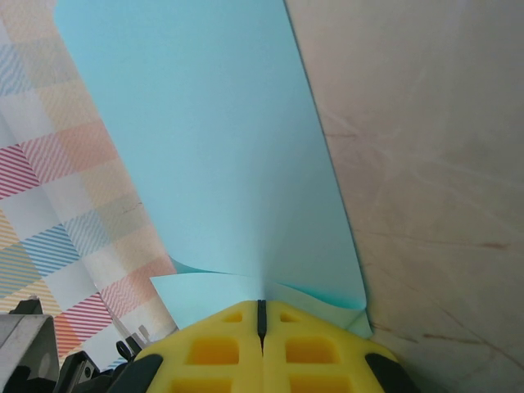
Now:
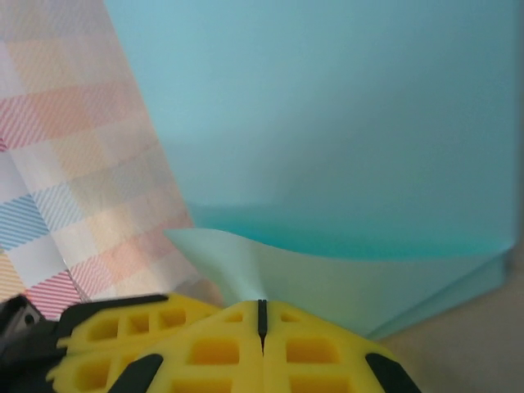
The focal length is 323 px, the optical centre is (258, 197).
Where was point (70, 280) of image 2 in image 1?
[102, 302]
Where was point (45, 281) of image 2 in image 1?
[79, 303]
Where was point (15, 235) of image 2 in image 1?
[51, 262]
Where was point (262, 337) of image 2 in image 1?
on the gripper
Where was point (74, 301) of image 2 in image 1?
[106, 322]
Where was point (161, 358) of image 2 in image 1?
on the gripper
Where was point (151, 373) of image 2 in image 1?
on the gripper
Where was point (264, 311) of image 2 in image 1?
on the gripper
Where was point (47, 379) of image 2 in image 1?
out of view
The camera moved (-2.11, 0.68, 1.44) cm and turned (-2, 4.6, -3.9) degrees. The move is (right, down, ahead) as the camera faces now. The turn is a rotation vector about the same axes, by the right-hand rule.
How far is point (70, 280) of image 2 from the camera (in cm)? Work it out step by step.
Match in image 1: (102, 302)
Lens distortion: small
Corrected for the turn = (102, 302) rotated by (2, -4.6, 3.9) degrees = (64, 282)
Shift in x = 64 - 70 = -6 px, too small to triangulate
Estimated depth ≈ 67.5 cm
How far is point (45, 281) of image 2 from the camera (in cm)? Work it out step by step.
Match in image 1: (79, 303)
Lens distortion: small
Corrected for the turn = (79, 303) rotated by (2, -4.6, 3.9) degrees = (39, 282)
Shift in x = 39 - 45 = -6 px, too small to triangulate
Estimated depth ≈ 64.3 cm
